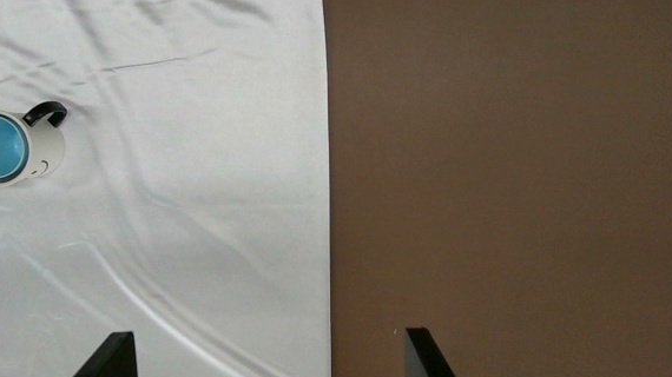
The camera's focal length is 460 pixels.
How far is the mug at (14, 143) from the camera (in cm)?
56.1
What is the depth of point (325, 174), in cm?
63.0
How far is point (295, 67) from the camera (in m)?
0.614
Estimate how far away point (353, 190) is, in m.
0.632
